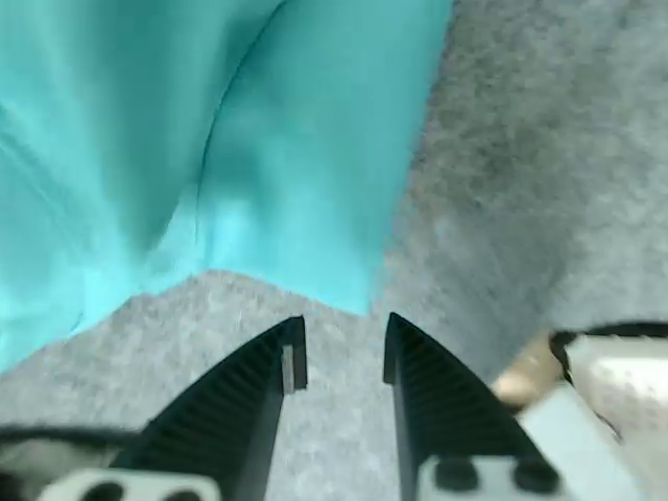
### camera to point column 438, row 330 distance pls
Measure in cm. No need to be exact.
19

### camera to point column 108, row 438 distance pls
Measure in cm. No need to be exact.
19

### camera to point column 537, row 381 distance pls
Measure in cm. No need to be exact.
22

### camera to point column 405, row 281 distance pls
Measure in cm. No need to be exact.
18

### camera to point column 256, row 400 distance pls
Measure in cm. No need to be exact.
10

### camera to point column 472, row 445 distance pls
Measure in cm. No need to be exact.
8

